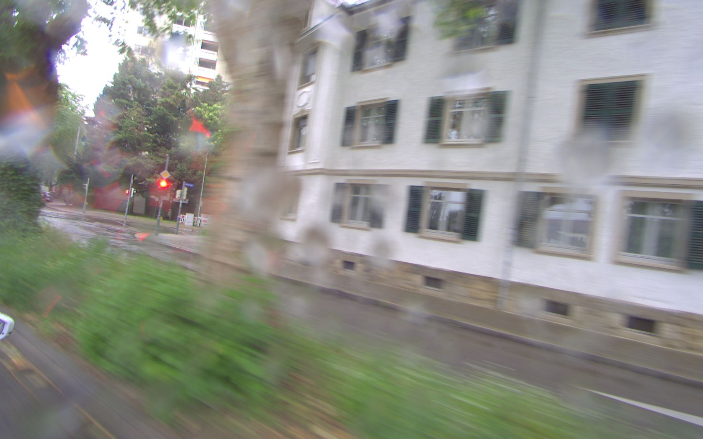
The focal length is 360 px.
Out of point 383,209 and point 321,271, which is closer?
point 383,209

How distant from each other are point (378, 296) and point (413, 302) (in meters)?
0.98

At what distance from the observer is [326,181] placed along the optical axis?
1465 cm

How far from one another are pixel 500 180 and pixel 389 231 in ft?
13.0

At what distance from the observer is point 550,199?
10.6m

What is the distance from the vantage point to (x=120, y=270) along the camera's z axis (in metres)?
6.73

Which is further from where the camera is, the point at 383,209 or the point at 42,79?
the point at 383,209

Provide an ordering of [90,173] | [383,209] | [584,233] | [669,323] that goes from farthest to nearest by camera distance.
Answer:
[90,173]
[383,209]
[584,233]
[669,323]

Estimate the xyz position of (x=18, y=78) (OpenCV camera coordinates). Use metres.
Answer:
(-7.43, -3.22, 8.02)

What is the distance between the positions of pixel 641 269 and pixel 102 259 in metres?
11.9

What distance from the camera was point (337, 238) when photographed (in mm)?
14071

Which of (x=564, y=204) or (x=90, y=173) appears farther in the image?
(x=90, y=173)

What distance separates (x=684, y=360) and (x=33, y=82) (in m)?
14.6

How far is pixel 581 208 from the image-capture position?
33.5ft

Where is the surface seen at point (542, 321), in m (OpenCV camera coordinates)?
(5.02, 2.34, 9.57)

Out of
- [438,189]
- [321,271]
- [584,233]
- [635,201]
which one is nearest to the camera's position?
[635,201]

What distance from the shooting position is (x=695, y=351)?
822cm

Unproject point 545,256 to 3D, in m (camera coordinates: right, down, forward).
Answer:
(5.32, 0.72, 10.00)

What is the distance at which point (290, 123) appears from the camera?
129 inches

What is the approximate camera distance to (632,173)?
912 centimetres

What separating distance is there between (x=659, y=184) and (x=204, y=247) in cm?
1672

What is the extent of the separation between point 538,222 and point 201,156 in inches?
1570

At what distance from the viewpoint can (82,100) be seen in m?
64.0
